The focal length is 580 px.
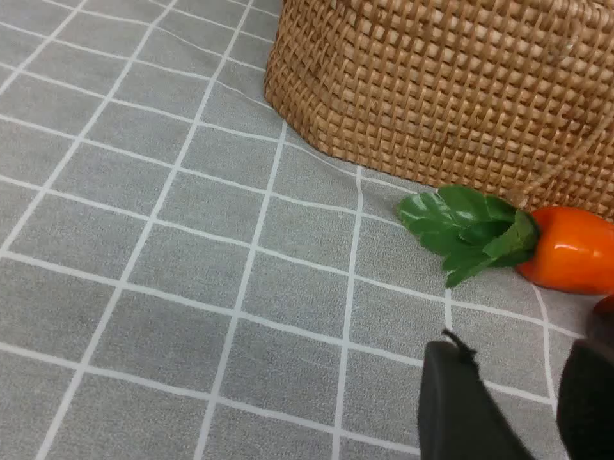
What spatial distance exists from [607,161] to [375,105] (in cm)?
13.0

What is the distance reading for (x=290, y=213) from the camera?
294 mm

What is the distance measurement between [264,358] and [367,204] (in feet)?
0.387

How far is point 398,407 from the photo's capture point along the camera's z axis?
233 millimetres

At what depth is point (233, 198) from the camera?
290 mm

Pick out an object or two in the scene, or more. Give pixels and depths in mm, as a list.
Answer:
- carrot (600, 256): 293 mm

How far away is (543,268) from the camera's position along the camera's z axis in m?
0.295

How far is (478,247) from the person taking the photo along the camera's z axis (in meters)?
0.305

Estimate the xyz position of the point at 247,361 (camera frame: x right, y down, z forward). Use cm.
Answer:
(-2.3, 5.2, 22.7)

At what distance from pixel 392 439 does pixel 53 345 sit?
132 millimetres

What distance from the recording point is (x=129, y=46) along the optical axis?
1.167ft

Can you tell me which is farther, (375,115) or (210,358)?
(375,115)

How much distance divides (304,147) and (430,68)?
0.269 feet

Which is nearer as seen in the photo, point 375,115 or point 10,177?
point 10,177

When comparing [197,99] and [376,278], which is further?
[197,99]

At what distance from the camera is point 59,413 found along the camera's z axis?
0.193 meters

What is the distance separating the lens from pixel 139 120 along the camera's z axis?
0.311 metres

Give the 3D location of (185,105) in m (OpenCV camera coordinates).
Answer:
(-0.070, -0.071, 0.330)
